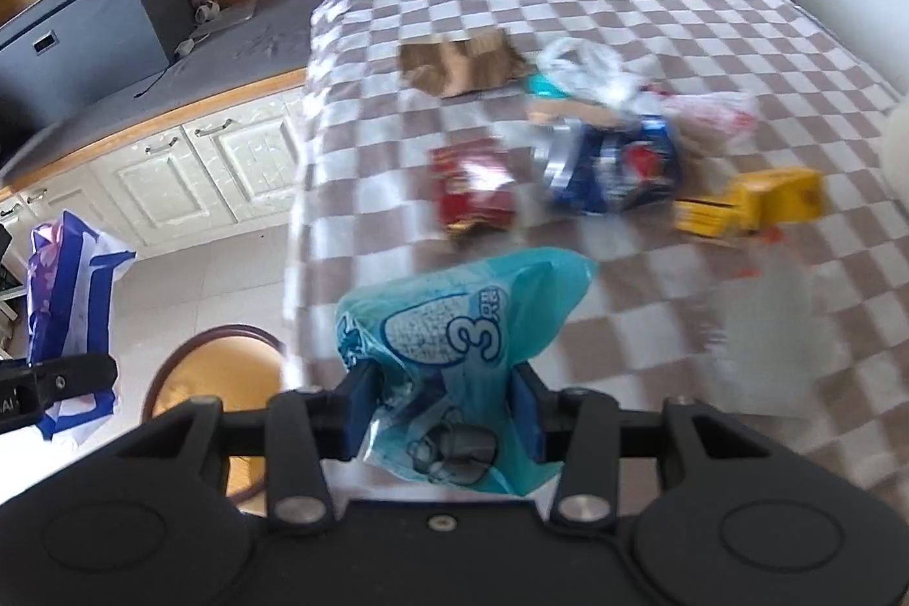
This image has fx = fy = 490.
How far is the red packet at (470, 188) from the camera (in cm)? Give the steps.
Real size ≈ 5.5 cm
Edge pixels: (434, 194), (515, 181)
Size in the image = √((515 − 434)² + (194 − 181)²) = 82 px
Distance from the camera = focal length × real size / size in the image = 490 × 5.5 / 82 = 32.9 cm
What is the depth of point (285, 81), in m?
1.011
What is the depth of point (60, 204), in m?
1.141
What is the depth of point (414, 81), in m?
0.415
